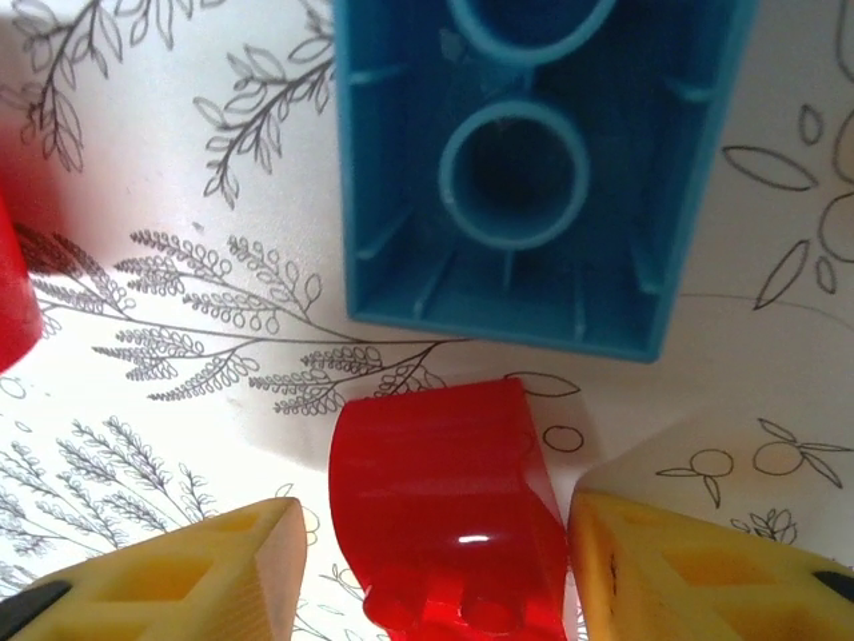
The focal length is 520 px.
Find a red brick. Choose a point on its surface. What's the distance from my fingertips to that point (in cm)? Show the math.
Where the fingertips would meet: pixel (437, 518), depth ≈ 9.3 cm
Red brick: pixel (447, 496), depth ≈ 7.5 cm
Forward = object depth - fingertip depth = 7.5 - 9.3 = -1.8 cm
Right of the fingertips ≈ 0.1 cm
Down from the fingertips ≈ -1.0 cm
Distance = sqrt(forward^2 + right^2 + down^2) = sqrt((-1.8)^2 + 0.1^2 + (-1.0)^2) = 2.1 cm
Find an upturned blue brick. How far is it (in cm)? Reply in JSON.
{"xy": [534, 175], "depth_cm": 6.6}
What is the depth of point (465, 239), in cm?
7.0
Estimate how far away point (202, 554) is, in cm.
7.1
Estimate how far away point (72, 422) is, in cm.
11.4
